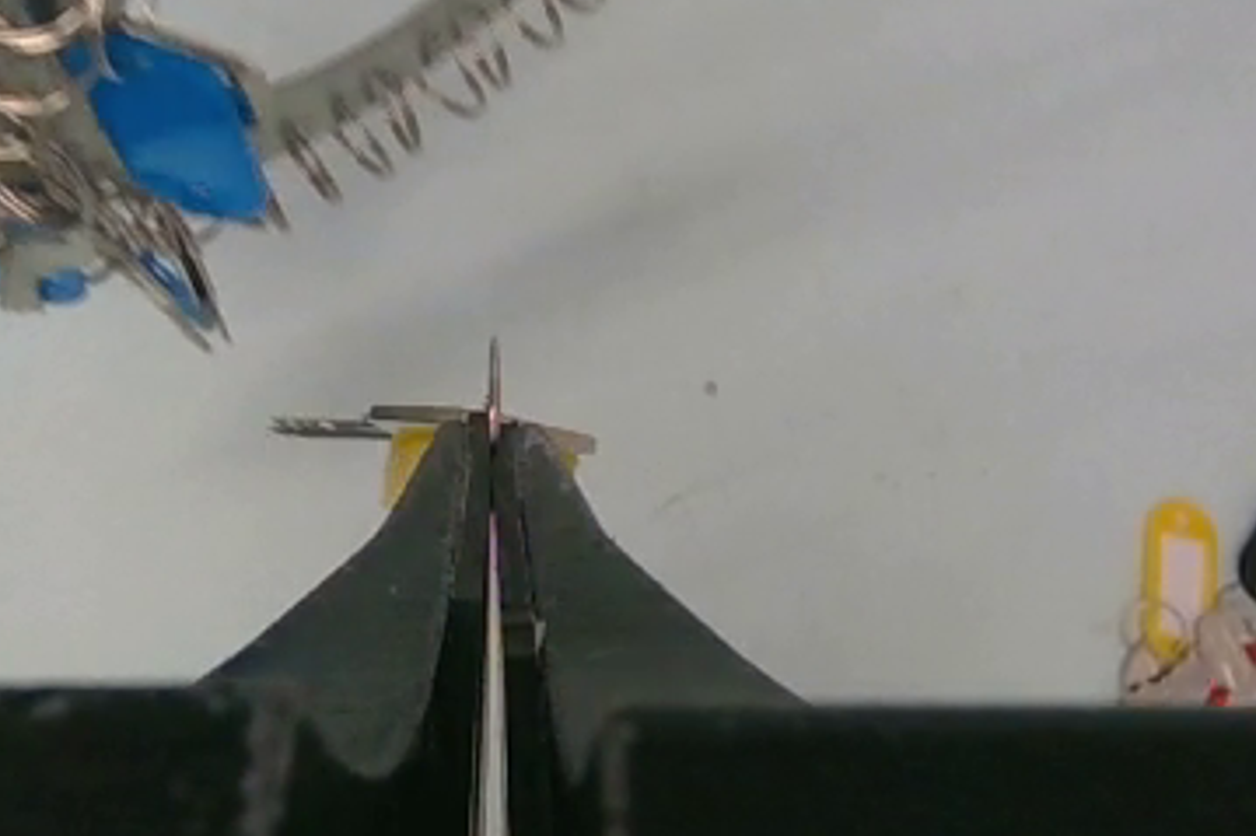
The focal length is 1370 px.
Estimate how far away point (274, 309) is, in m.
0.413
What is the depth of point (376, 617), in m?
0.091
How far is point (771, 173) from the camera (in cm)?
44.1
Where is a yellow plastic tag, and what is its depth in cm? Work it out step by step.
Pixel: (1177, 533)
Edge pixels: (1180, 501), (1180, 655)
Apparent size = 655 − 501 = 154 px
True size ≈ 4.6 cm
Distance = focal length × true size ÷ apparent size = 1370 × 4.6 ÷ 154 = 40.9 cm
